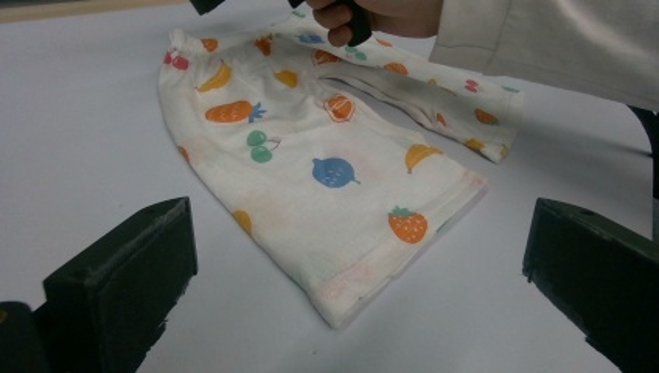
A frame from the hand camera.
Question: distance camera pixel 240,73
In cm, please. Number only.
Answer: 28.5

Question: What depth does the camera see the shorts near 327,170 at? In cm, please. Number only.
Answer: 22.6

Question: Which one's nearer, pixel 412,86 or pixel 330,92?
Answer: pixel 330,92

Question: What's the distance from my viewpoint to pixel 389,87? In cm, please. Number only.
Answer: 31.6

